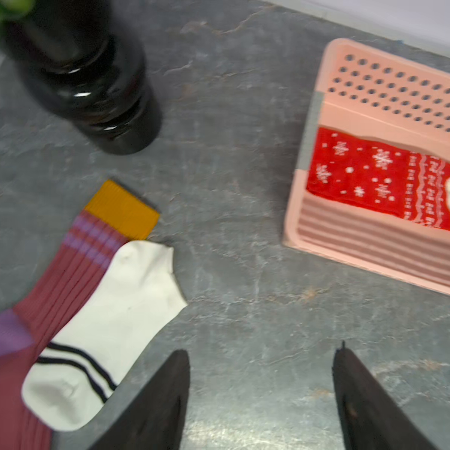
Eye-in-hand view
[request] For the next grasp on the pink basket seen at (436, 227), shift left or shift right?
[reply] right
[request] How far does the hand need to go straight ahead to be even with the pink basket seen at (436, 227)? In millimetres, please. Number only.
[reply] 207
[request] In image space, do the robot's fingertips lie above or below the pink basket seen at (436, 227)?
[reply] below
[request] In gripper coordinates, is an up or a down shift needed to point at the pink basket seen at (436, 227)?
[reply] down
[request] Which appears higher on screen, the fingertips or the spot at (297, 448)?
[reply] the fingertips
